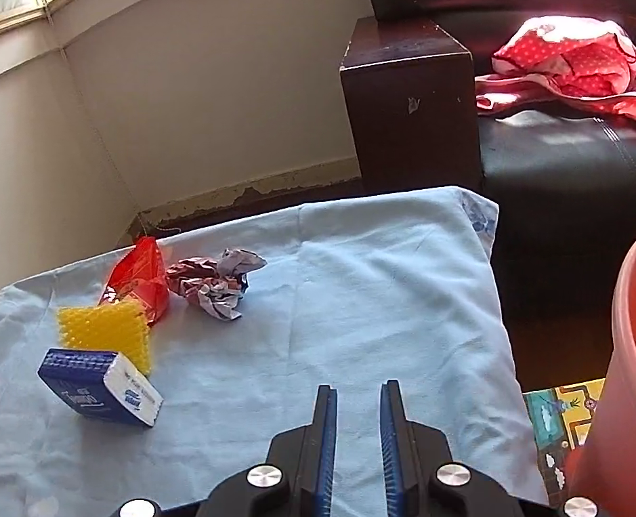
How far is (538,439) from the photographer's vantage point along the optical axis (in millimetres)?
335

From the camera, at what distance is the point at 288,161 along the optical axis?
141.1 cm

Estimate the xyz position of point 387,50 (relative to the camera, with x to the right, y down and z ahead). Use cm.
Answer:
(9.9, -32.2, 58.2)

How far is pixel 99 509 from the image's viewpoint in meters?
0.194

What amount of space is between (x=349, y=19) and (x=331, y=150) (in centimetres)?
45.3

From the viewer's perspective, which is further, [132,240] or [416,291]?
[132,240]

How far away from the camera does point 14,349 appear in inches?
13.71

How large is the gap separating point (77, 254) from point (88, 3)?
812 mm

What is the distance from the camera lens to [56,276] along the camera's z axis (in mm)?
405

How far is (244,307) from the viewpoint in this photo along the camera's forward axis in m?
0.301

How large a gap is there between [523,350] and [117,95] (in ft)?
4.601

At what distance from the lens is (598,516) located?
0.176 feet

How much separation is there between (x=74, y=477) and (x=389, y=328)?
233 millimetres

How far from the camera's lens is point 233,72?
1.197m

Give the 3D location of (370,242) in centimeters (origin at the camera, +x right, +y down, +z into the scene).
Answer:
(3.9, -1.2, 31.3)

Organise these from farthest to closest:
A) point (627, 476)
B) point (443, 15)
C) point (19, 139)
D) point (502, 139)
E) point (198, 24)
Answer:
point (198, 24), point (19, 139), point (443, 15), point (502, 139), point (627, 476)

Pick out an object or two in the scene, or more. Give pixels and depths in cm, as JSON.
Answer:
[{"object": "black leather armchair", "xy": [557, 66], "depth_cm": 67.7}]

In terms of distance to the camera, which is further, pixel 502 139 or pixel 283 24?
pixel 283 24
